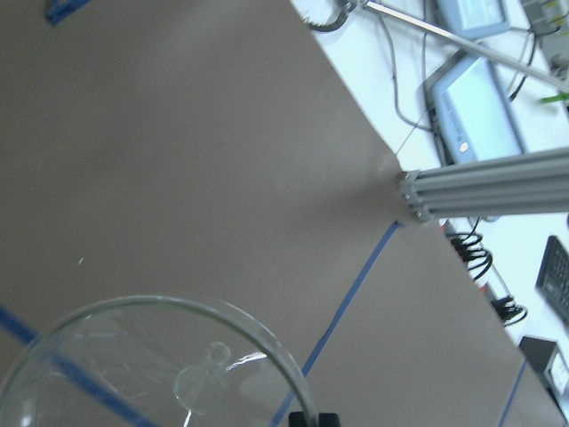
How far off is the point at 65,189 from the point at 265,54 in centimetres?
24.2

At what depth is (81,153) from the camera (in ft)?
1.096

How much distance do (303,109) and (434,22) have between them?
48.0cm

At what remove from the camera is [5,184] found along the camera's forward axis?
0.303 m

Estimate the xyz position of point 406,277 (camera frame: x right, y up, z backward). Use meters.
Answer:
(0.161, -0.081, -0.545)

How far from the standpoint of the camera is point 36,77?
319mm

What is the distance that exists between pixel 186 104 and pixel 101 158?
0.094 m

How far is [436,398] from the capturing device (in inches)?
22.34

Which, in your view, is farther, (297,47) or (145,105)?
(297,47)

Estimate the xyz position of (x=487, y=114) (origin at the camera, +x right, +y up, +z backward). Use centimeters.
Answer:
(39.9, 20.0, -81.2)

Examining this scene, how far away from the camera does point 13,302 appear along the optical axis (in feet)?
0.987

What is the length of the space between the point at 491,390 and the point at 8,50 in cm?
74.2

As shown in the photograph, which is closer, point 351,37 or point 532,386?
point 351,37

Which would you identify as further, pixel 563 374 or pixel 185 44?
pixel 563 374

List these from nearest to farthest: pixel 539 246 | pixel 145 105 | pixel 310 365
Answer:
pixel 145 105, pixel 310 365, pixel 539 246

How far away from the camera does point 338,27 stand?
2.088 feet

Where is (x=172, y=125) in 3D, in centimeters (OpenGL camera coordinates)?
(-10.3, 8.2, -37.8)

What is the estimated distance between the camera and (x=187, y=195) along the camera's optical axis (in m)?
0.382

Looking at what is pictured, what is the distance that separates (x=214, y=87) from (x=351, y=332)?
31.2 cm

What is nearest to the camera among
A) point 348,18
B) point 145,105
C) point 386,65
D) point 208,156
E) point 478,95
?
point 145,105

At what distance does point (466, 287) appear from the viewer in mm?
619

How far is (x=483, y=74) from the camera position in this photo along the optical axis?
2.660 ft

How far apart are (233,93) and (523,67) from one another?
2.306 feet
